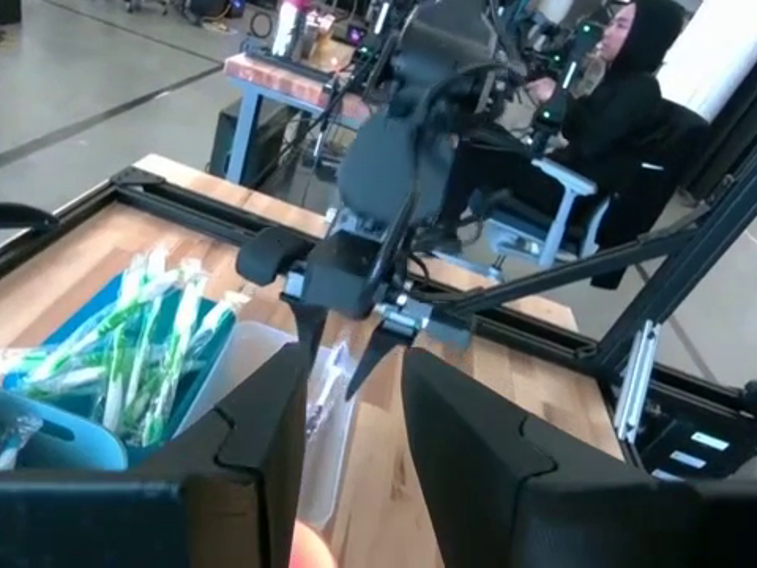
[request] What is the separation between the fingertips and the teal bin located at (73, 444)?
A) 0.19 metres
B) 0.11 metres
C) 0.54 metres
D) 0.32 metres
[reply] D)
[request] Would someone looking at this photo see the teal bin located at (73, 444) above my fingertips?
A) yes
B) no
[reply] B)
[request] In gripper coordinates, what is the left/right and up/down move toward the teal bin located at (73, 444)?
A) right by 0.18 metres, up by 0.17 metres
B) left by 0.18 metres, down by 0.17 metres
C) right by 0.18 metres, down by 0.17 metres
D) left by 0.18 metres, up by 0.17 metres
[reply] B)
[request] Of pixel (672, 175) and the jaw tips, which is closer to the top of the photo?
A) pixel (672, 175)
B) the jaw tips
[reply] A)
